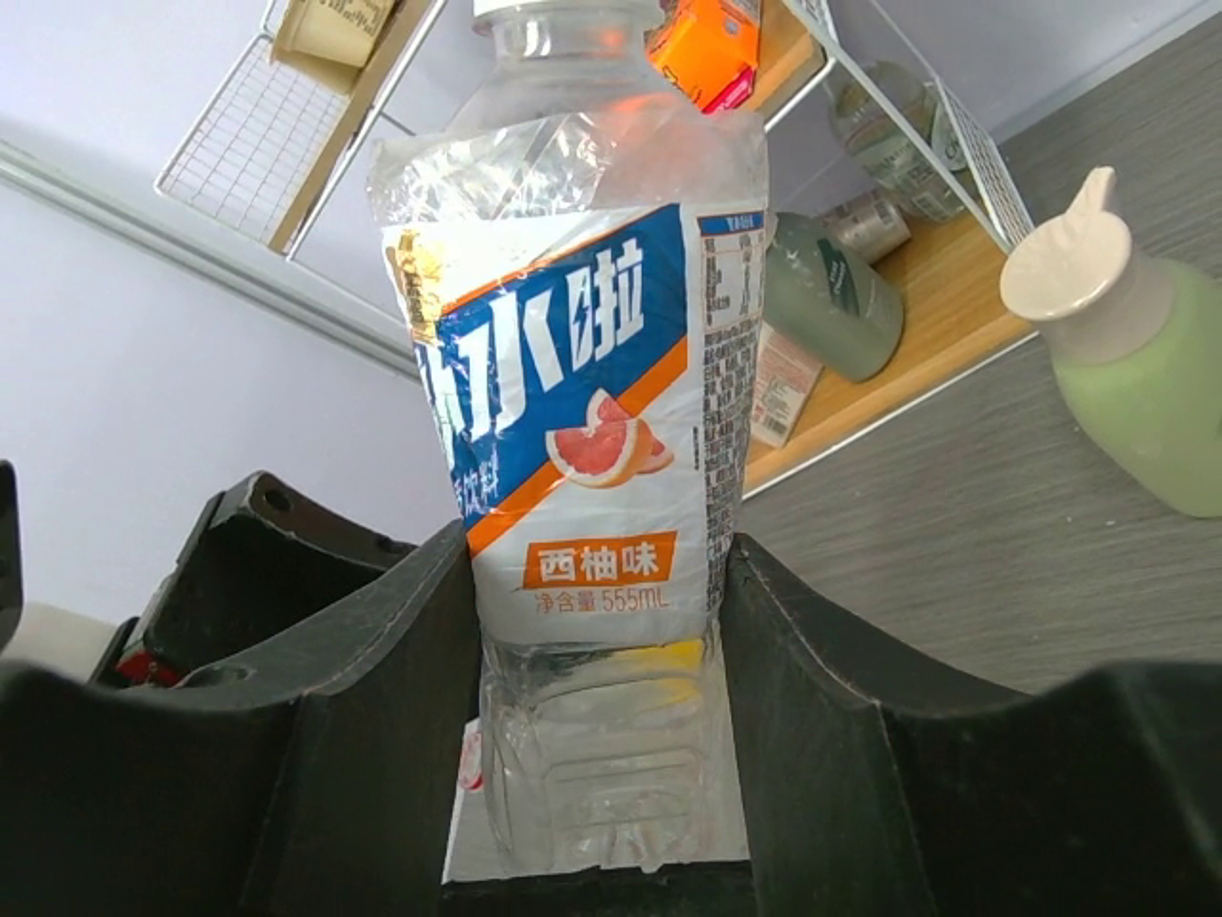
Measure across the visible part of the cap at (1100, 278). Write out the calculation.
Actual size ≈ 5.9 cm
Edges: (1045, 223), (1155, 333)
Size in the image = √((1155 − 1045)² + (333 − 223)²) = 156 px
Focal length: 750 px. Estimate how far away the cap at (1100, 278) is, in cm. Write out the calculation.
Distance from the camera = focal length × actual size ÷ size in the image = 750 × 5.9 ÷ 156 = 28.4 cm
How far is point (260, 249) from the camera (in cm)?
87.0
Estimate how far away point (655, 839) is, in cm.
14.7
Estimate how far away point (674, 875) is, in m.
0.135
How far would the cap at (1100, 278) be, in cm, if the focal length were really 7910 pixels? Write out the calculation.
Distance from the camera = focal length × actual size ÷ size in the image = 7910 × 5.9 ÷ 156 = 299.2 cm
